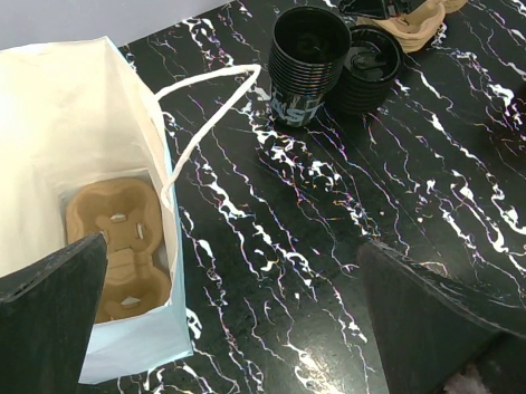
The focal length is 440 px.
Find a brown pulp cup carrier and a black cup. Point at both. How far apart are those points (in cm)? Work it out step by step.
Brown pulp cup carrier: pixel (120, 209), depth ≈ 52.8 cm
Black cup: pixel (311, 38), depth ≈ 52.9 cm
Offset across the image ≈ 31.1 cm
Depth offset = 52.9 - 52.8 = 0.1 cm
Distance = √(offset across the image² + depth offset²) = √(31.1² + 0.1²) = 31.1 cm
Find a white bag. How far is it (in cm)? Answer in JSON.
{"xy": [50, 119], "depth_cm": 38.2}
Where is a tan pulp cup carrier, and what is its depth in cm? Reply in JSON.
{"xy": [412, 28], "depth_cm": 64.4}
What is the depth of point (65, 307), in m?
0.11
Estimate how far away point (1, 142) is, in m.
0.35
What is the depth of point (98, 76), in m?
0.35
